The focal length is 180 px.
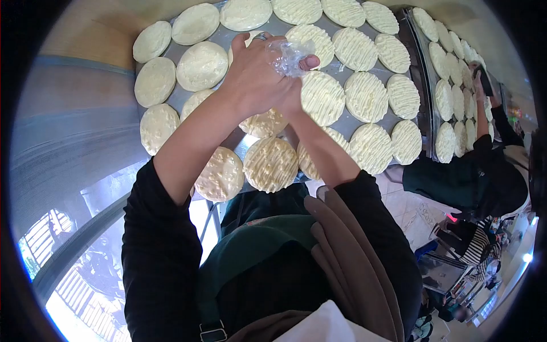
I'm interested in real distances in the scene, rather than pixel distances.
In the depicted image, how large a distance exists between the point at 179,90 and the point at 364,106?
511 millimetres

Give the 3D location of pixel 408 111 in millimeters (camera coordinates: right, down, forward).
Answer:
(419, -197, 413)

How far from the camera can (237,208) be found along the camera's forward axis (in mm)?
601

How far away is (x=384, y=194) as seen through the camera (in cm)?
128.0

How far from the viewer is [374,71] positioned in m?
0.396

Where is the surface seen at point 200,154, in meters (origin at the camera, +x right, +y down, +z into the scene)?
(-0.084, -0.020, 0.180)

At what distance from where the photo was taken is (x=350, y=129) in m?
0.452

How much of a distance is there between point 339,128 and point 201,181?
402 mm

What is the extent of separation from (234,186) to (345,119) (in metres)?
0.356

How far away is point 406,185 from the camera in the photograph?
0.831 metres

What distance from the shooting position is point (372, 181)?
0.314 meters

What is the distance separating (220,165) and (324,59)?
0.398 meters

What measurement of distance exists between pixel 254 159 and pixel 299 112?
0.571 ft

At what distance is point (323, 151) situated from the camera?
0.329 meters

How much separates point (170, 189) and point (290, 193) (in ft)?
1.580

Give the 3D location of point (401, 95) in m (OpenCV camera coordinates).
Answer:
(0.389, -0.241, 0.402)

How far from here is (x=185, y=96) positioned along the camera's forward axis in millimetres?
386

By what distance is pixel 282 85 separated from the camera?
0.171 meters
